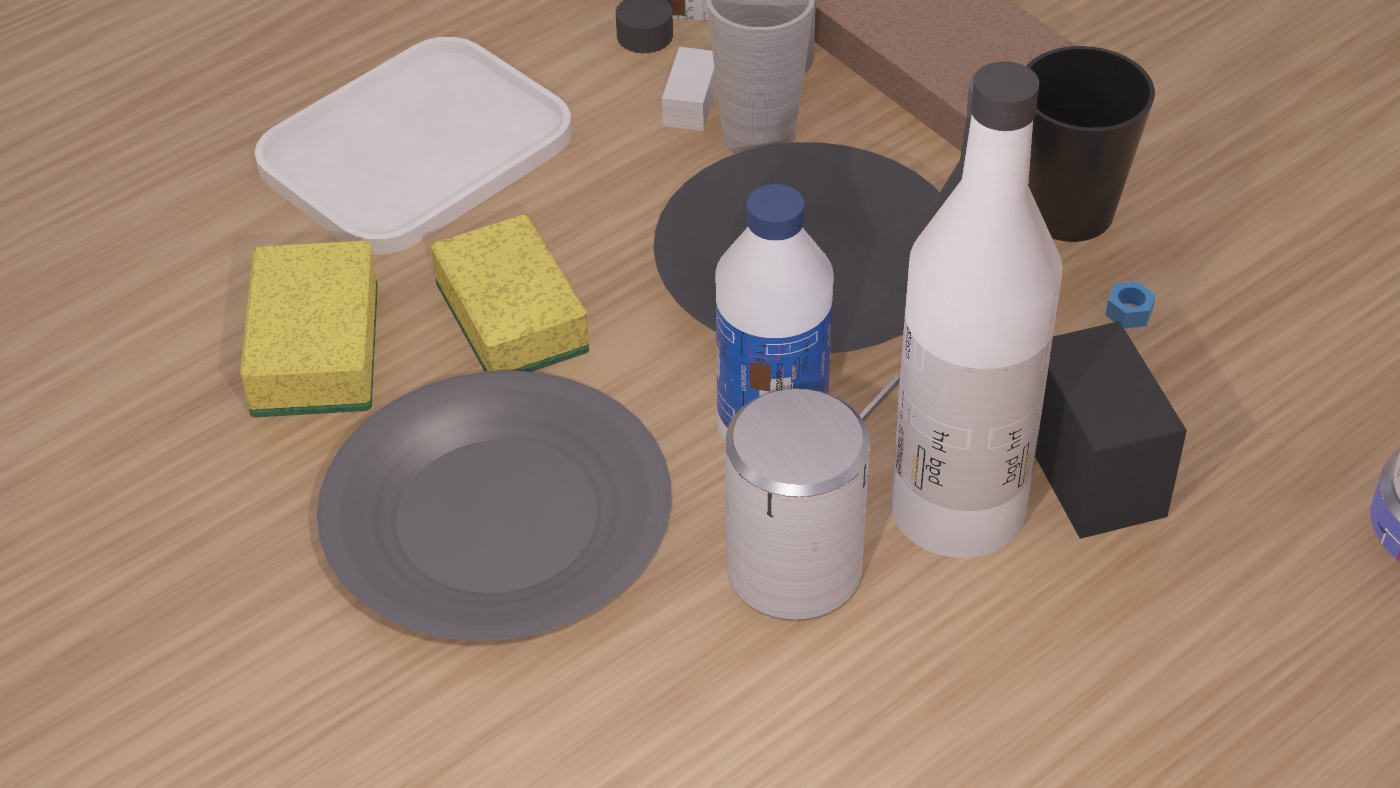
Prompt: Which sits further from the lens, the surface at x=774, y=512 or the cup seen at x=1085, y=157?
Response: the cup seen at x=1085, y=157

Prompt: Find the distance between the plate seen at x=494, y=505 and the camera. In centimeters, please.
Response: ~121.4 centimetres

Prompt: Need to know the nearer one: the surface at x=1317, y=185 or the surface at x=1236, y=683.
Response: the surface at x=1236, y=683

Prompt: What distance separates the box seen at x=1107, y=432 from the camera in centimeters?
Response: ~115.2 centimetres

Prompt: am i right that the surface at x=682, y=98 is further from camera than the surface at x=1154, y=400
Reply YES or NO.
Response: YES

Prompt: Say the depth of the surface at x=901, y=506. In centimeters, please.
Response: ~118.9 centimetres

